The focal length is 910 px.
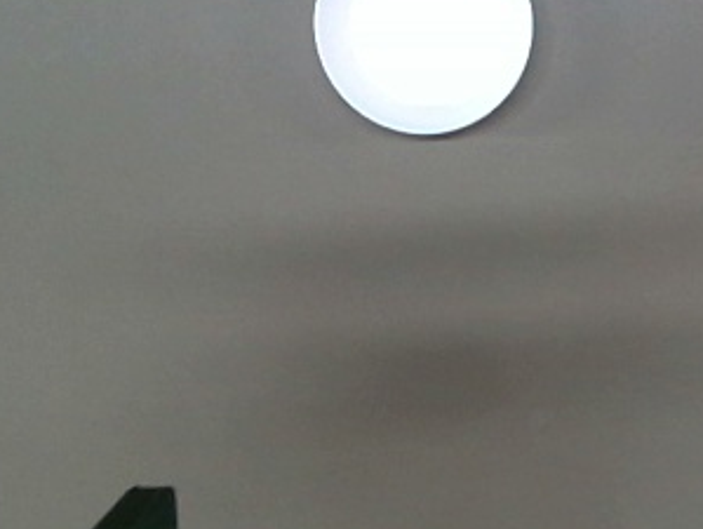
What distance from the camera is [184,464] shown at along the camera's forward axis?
62.2 centimetres

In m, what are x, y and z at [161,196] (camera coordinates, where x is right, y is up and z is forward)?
(-0.113, 0.043, 0.580)

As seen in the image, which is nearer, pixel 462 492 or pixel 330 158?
pixel 330 158

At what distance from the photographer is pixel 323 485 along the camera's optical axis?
61.1 centimetres

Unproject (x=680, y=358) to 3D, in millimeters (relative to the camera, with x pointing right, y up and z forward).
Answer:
(204, -60, 552)

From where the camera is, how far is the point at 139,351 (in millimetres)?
607

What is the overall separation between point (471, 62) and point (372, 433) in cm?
24.2

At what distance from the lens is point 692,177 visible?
52.3cm

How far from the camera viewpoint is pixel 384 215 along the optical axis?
1.839 feet

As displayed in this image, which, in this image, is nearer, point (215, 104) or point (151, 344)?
point (215, 104)

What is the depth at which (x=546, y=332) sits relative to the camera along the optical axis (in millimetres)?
562

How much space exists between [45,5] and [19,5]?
15mm

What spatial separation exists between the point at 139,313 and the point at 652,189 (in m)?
0.325

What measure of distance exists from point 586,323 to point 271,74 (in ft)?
0.801

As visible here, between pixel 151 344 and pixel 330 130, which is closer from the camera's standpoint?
pixel 330 130

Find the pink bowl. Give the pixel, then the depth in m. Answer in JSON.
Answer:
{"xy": [424, 27], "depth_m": 0.526}

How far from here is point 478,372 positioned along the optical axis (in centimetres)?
57.6

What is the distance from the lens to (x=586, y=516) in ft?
1.929
